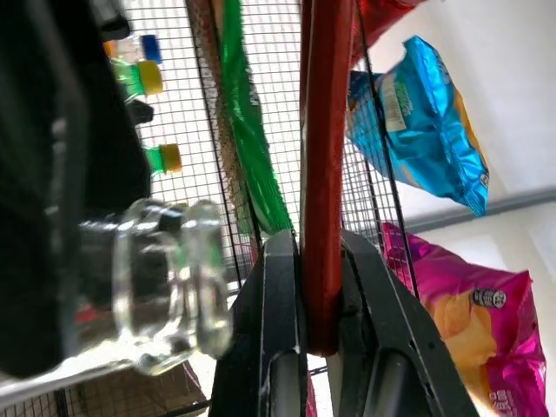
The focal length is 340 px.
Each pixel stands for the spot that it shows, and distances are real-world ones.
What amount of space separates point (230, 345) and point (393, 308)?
3.1cm

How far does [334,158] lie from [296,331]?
0.032 meters

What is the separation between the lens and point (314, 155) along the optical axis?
0.202 feet

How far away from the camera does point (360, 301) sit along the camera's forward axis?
6.7 centimetres

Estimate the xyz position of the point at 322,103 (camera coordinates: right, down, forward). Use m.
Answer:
(0.009, -0.018, 0.060)

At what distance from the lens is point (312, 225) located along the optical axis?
0.064 m

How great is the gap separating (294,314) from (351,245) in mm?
23

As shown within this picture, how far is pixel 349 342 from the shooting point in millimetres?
61

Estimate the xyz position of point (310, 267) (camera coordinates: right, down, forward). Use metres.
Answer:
(0.007, 0.011, 0.066)

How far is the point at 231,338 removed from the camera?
0.203 feet

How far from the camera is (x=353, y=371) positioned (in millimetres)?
62

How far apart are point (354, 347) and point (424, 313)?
1.7cm

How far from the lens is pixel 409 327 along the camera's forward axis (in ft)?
0.205

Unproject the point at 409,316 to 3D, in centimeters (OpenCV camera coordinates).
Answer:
(2.6, 2.1, 6.4)

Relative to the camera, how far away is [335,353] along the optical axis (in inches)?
2.66

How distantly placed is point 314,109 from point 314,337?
1.73 inches

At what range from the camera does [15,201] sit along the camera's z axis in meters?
0.064

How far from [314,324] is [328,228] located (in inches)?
0.79
